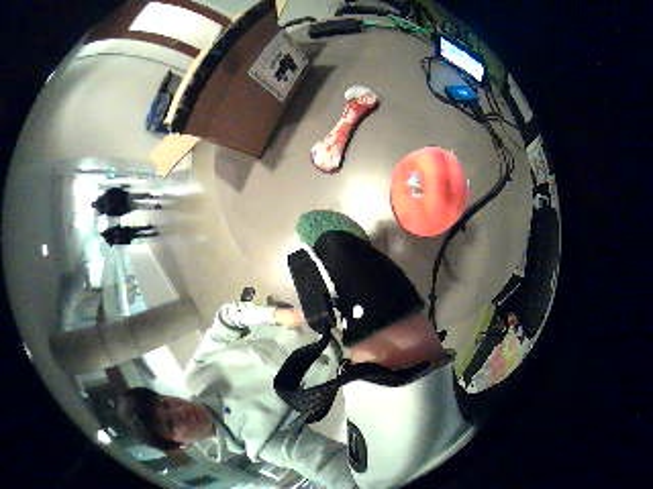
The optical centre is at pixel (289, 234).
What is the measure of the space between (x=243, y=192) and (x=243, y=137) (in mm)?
153

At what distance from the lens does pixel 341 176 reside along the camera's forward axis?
0.922 ft

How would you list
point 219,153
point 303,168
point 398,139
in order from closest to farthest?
point 398,139 → point 303,168 → point 219,153

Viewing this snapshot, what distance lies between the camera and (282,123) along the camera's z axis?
33.4 cm

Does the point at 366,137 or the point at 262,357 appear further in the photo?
the point at 262,357

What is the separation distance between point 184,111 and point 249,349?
2.117ft

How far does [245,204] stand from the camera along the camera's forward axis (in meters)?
0.417

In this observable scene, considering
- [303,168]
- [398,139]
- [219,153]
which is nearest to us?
[398,139]

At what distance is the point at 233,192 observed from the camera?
1.446 feet

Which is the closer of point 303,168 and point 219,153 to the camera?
point 303,168

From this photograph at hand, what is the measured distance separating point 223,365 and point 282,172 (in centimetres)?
62.4

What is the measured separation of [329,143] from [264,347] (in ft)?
2.042

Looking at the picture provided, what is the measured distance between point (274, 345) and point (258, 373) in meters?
0.123

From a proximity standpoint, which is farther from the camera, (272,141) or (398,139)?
(272,141)

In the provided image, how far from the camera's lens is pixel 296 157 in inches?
12.82

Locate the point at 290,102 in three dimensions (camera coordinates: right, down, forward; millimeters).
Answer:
(3, -322, 316)

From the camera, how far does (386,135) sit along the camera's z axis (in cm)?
22.7

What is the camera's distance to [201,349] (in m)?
0.485

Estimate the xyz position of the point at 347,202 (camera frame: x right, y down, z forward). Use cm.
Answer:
(10.8, -5.8, 28.1)

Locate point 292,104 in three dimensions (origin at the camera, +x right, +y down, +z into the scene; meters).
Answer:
(0.008, -0.313, 0.314)

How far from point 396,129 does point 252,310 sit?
0.673 m

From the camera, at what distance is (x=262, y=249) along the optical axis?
0.401m

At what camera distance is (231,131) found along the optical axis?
10.59 inches
